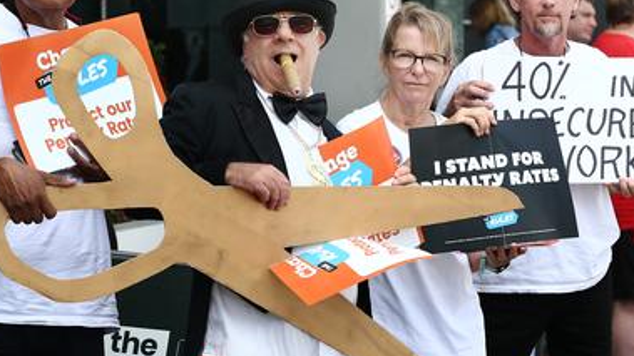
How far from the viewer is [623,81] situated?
5.94 m

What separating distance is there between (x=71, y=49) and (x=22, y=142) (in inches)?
18.1

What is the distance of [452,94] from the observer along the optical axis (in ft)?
19.3

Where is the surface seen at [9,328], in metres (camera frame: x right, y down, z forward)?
(-0.82, 0.40, 4.58)

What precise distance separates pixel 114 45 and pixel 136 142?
9.9 inches

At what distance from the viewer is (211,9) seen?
12547mm

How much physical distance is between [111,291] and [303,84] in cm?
77

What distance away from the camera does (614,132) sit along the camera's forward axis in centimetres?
590

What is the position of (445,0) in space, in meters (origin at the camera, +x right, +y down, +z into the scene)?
(0.78, -1.08, 10.52)

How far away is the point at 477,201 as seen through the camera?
4.46 metres

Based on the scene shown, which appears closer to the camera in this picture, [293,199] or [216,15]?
[293,199]

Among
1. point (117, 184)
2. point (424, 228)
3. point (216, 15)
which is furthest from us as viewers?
point (216, 15)

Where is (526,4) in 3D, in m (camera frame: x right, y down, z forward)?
(0.71, -0.59, 5.90)

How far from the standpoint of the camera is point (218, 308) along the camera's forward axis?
4.41 metres

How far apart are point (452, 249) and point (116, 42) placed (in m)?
1.24

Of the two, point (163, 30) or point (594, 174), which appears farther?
point (163, 30)

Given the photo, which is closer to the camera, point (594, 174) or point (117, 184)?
point (117, 184)

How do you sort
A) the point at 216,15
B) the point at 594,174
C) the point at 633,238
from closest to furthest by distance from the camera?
the point at 594,174 → the point at 633,238 → the point at 216,15

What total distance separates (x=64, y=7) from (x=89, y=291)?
94cm

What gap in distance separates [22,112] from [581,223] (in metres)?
2.15

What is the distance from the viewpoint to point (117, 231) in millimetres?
7312

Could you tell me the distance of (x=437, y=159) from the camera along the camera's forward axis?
16.6 ft

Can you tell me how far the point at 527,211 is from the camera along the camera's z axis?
5176mm
